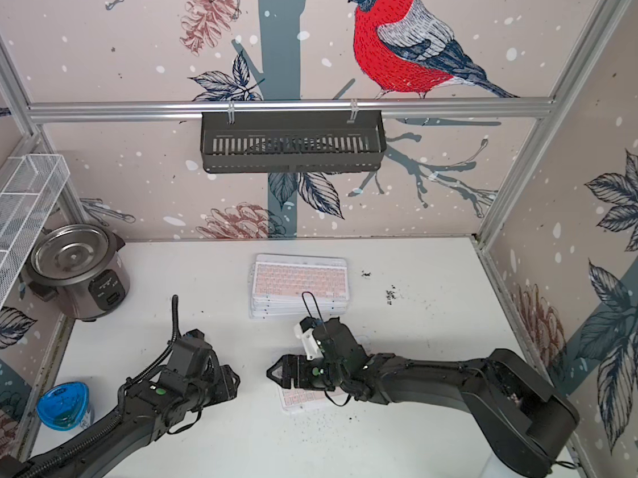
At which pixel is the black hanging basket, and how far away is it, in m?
(231, 142), 0.957 m
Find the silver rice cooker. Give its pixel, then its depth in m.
(78, 266), 1.006 m
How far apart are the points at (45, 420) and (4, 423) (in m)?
0.172
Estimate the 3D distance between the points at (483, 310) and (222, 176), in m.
0.778
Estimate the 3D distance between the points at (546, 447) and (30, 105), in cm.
112.9
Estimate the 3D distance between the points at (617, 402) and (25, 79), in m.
1.376
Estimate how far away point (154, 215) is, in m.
1.211
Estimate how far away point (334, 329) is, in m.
0.739
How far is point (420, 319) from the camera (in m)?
1.065
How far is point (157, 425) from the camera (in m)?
0.593
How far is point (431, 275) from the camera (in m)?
1.146
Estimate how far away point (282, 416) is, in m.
0.897
